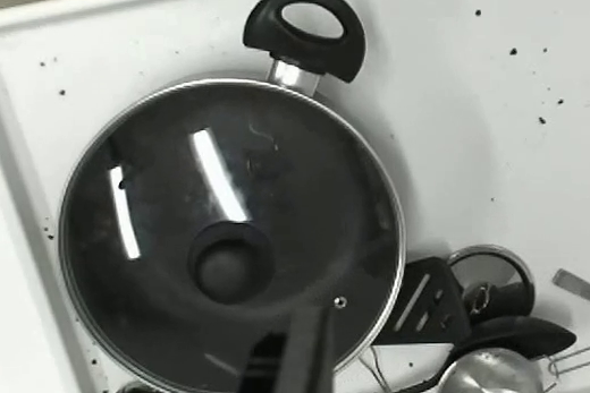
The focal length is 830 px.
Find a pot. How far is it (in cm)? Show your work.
Pixel: (230, 224)
Edges: (59, 236), (383, 169)
Size in the image = √((383 − 59)² + (236 − 169)²) = 331 px
Actual size ≈ 25.0 cm
Distance = focal length × actual size / size in the image = 830 × 25.0 / 331 = 62.7 cm
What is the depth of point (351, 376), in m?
0.722
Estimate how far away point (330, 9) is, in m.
0.569
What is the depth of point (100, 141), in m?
0.608
